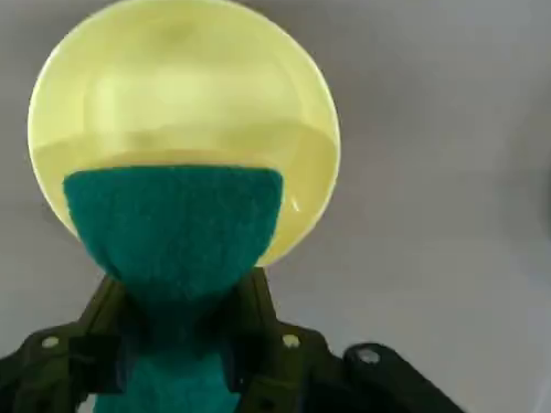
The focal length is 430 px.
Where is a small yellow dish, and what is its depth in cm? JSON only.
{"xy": [186, 95], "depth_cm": 19.5}
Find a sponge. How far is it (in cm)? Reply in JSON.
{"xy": [172, 237], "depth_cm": 11.6}
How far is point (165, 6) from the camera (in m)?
0.150
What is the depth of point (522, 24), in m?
0.179
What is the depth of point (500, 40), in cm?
18.2
